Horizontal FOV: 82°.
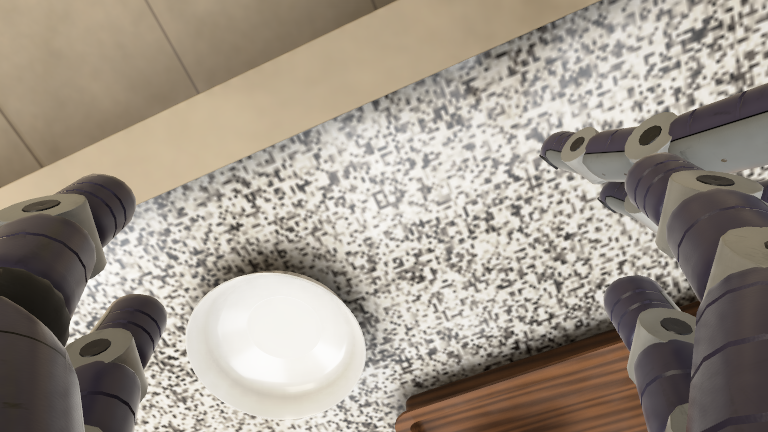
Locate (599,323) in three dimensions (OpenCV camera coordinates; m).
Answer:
(0.263, 0.131, 0.544)

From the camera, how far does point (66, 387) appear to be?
0.269 feet

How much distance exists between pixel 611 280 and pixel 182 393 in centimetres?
55.6

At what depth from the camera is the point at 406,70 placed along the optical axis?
1.331 ft

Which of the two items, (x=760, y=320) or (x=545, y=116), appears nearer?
(x=760, y=320)

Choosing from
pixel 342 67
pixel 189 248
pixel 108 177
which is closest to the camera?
pixel 108 177

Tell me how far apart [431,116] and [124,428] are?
373 millimetres

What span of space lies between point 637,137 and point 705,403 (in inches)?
7.24

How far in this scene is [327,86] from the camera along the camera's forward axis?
0.41 metres

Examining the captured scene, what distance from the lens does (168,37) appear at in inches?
52.08

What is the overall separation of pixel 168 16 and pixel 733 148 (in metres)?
1.47

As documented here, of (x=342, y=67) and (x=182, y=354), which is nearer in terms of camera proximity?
(x=342, y=67)

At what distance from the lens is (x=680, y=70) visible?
43.5 cm

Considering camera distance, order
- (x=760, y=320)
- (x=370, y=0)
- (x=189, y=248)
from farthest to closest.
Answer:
(x=370, y=0), (x=189, y=248), (x=760, y=320)

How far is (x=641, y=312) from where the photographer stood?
18.1cm

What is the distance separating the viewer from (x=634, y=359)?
179 mm

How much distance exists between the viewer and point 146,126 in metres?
0.42

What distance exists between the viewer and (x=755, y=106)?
6.86 inches

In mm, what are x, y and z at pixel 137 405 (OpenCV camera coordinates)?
(-91, 70, 164)

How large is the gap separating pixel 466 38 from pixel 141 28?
4.174 ft

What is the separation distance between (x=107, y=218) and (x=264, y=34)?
4.257 feet

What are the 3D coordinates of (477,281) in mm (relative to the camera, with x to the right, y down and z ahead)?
(109, 77, 522)

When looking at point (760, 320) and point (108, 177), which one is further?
point (108, 177)
